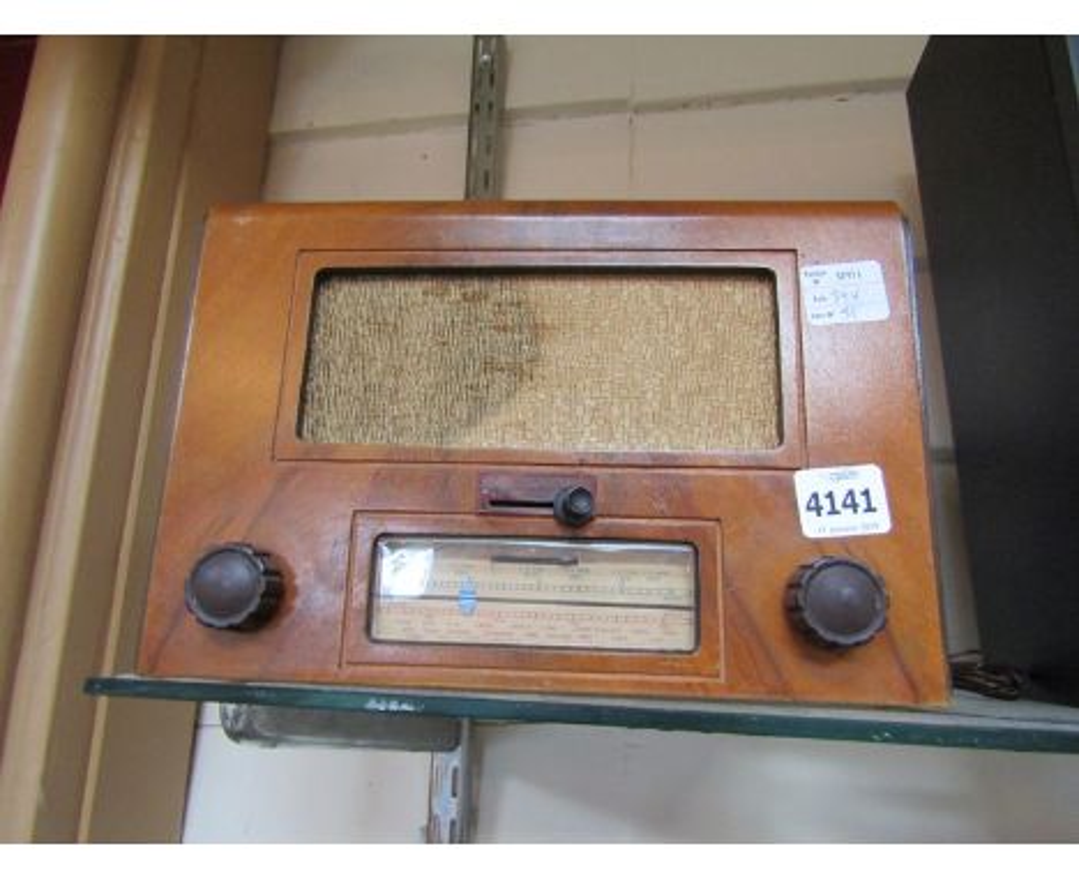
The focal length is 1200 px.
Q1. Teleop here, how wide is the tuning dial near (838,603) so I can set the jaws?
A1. It measures about 0.056 m.

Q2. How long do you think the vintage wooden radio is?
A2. It's 0.435 m long.

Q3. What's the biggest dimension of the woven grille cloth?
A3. My estimate is 0.281 m.

